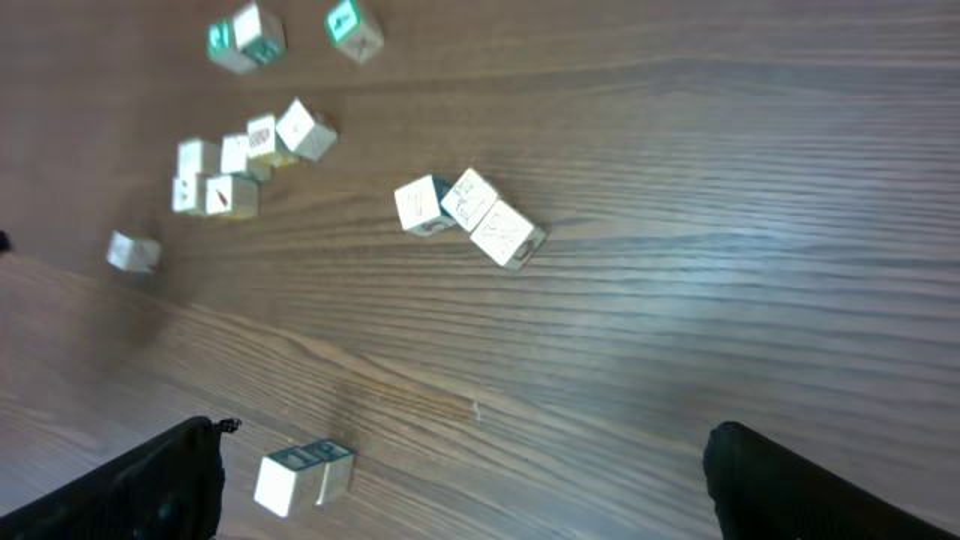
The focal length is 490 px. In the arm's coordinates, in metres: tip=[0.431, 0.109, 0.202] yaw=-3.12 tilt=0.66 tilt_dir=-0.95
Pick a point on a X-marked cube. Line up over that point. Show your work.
X-marked cube: at (308, 135)
Spot straight below the gripper: (621, 361)
Error right in the image ≈ -0.228 m
Error up in the image ≈ 0.165 m
Image right, in the arm's axes = (cos(yaw), sin(yaw)) = (cos(-3.12), sin(-3.12)) = (-1.000, -0.022)
Image up, in the arm's axes = (-sin(yaw), cos(yaw)) = (0.022, -1.000)
Move = error right · image right + error up · image up = -0.228 · (-1.000, -0.022) + 0.165 · (0.022, -1.000) = (0.232, -0.160) m
Goal = tip + move = (0.431, 0.109) + (0.232, -0.160) = (0.663, -0.051) m
Distance to move = √(0.232² + (-0.160)²) = 0.282 m
Lined up before the move (within 0.02 m)? 0.282 ≥ 0.02, so no
